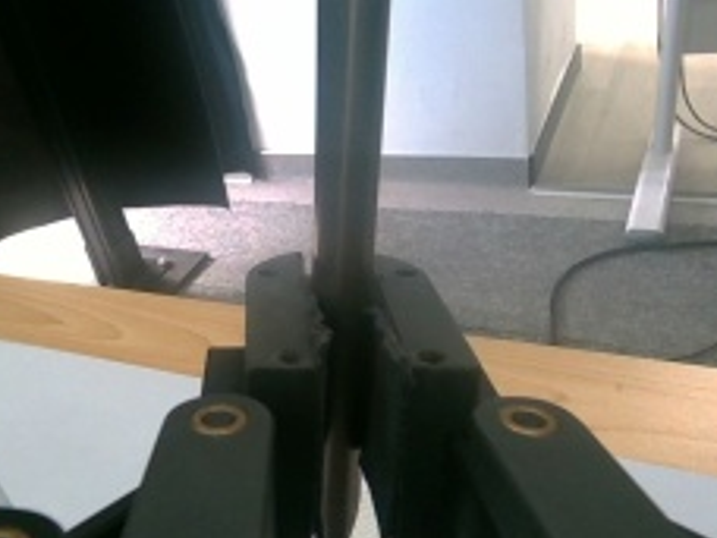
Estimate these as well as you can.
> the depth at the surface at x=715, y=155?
1.692 meters
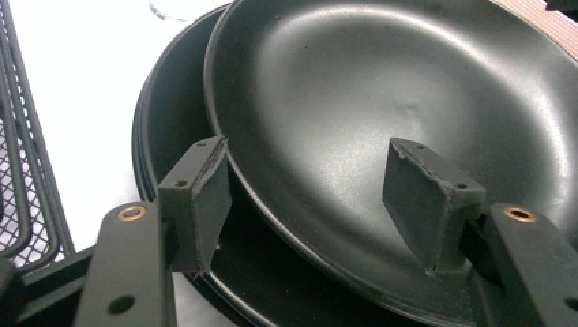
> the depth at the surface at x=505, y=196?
0.165 meters
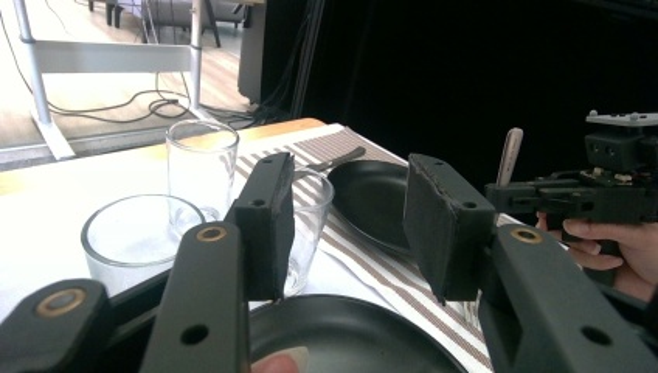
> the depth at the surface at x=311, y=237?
0.269 meters
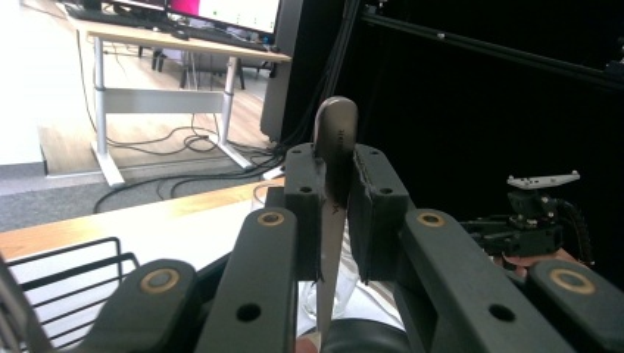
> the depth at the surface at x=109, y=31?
1.247 meters
